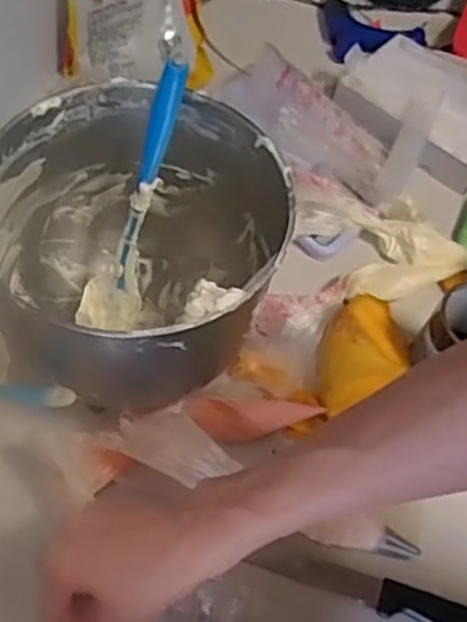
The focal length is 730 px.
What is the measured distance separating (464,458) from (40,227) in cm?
41.1

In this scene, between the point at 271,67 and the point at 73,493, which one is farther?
the point at 271,67

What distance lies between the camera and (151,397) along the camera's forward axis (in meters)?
0.560

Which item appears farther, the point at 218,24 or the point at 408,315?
the point at 218,24

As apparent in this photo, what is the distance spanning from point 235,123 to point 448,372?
0.273m

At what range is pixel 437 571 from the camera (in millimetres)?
608

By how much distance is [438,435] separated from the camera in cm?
39.1

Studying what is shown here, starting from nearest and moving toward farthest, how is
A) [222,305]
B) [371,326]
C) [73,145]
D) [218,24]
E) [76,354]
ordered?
[222,305]
[76,354]
[73,145]
[371,326]
[218,24]

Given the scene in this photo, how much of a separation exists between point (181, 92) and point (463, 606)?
1.513 ft

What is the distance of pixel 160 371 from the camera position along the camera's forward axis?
54.7 cm

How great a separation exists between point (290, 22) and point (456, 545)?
2.369 feet

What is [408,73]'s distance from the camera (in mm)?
910

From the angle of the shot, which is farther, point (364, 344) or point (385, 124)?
point (385, 124)

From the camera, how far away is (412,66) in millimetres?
910

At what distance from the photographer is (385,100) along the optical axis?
3.003 feet

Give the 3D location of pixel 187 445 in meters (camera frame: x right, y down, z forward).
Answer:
(-0.037, 0.106, 0.569)

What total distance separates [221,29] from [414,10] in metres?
0.251

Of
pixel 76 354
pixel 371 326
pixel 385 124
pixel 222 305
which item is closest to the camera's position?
pixel 222 305

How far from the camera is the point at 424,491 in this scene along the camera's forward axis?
1.350 feet

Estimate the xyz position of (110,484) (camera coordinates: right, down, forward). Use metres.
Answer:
(-0.106, 0.150, 0.611)

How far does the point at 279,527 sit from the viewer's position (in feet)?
1.371

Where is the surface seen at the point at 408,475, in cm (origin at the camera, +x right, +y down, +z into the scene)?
(9.2, 8.9, 40.4)

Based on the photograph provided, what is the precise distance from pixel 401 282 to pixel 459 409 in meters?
0.380
